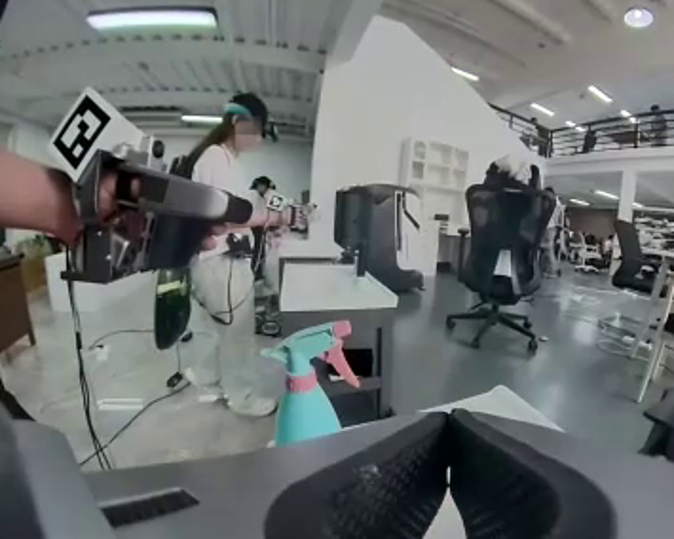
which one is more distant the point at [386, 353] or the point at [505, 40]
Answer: The point at [505, 40] is further.
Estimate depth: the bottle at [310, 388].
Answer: About 0.31 meters.
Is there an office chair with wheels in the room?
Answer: Yes, there is a black office chair on wheels.
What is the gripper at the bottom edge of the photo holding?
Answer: Nothing that can be seen.
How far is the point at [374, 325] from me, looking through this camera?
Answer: That's 1.09 meters.
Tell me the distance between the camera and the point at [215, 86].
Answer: Approximately 4.46 meters.
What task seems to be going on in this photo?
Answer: People seem to be using hand-held gripper devices to handle objects in a large indoor workspace.
